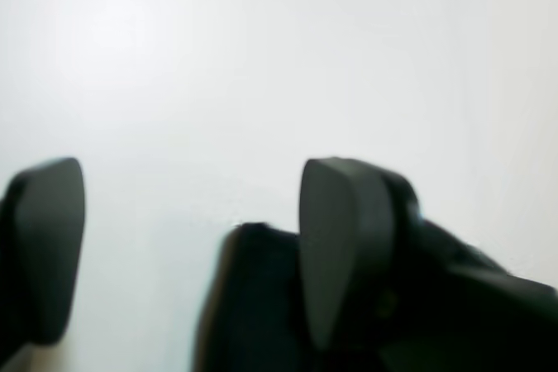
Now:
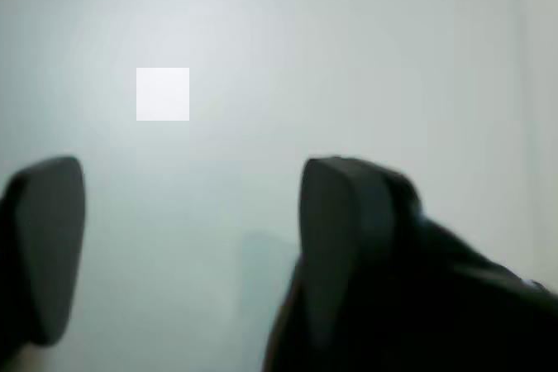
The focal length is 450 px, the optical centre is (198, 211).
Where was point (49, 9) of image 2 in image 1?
out of view
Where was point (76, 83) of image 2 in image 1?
out of view
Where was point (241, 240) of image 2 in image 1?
[154, 221]
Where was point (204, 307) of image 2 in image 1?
[114, 300]
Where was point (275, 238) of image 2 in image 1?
[195, 216]
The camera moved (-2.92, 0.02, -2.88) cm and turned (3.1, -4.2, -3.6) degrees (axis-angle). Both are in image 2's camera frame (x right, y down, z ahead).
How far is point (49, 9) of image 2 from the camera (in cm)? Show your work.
Same point in image 1: out of view, so can't triangulate
Estimated depth: about 20.1 cm
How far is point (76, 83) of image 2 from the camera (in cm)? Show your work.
Same point in image 1: out of view, so can't triangulate
Estimated depth: about 20.6 cm
